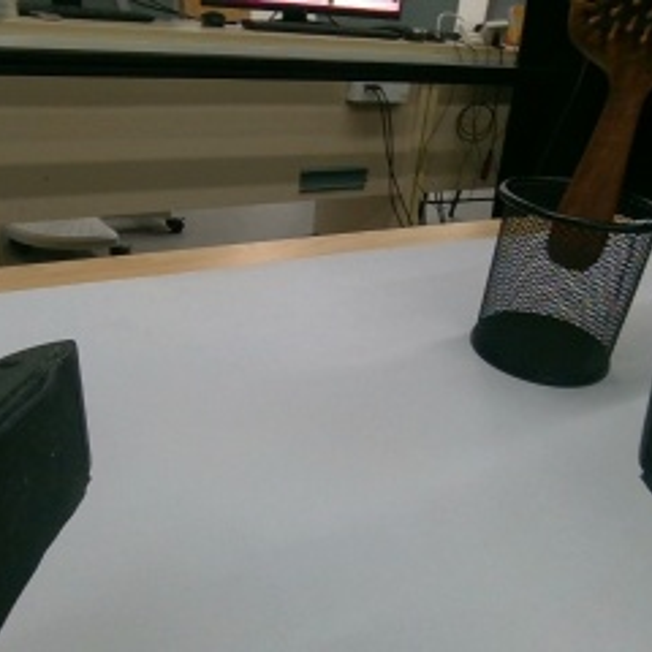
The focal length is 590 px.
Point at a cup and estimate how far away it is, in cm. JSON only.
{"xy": [552, 311], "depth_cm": 31.9}
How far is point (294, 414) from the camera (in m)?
0.295
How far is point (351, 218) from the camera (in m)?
1.968
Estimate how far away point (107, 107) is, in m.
1.315
